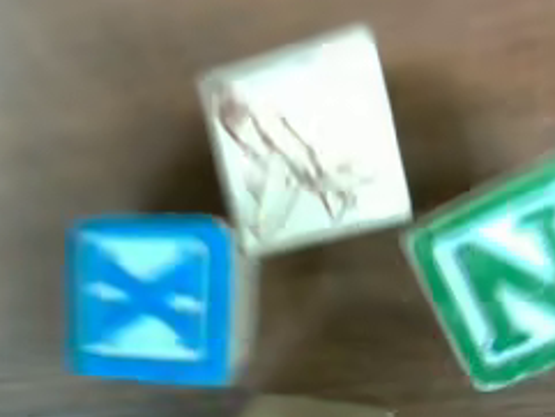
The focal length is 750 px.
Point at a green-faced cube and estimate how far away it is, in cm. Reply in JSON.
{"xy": [540, 289], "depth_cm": 12.0}
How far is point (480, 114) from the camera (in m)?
0.147
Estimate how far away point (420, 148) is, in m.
0.150
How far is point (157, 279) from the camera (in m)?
0.137
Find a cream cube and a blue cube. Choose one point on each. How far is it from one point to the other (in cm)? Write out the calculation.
Cream cube: pixel (300, 123), depth ≈ 12.7 cm
Blue cube: pixel (157, 273), depth ≈ 13.7 cm
Gap in the image plane ≈ 3.5 cm
Depth gap = 13.7 - 12.7 = 1.0 cm
Distance = sqrt(gap in the image plane^2 + depth gap^2) = sqrt(3.5^2 + 1.0^2) = 3.6 cm
